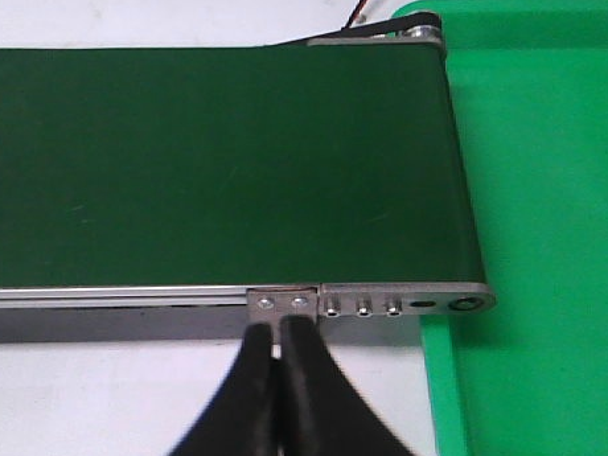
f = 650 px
Question: Compute the depth of the surface at (220, 381) in camera coordinates. Give it in mm.
Answer: around 349 millimetres

Question: Could you work out the distance between the surface at (304, 305) and the green tray near (595, 222)? Give it in mm.
Answer: around 197 millimetres

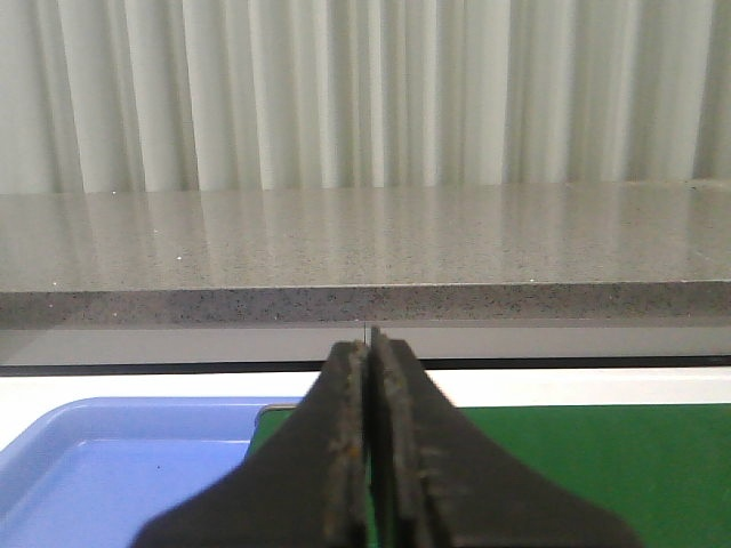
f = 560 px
Question: Compute the depth of the blue tray near (103, 468) in camera coordinates. Give it in mm.
Answer: around 451 millimetres

Question: Could you work out the distance between the surface at (11, 34) and the blue tray near (103, 468)? Give it in mm.
Answer: around 948 millimetres

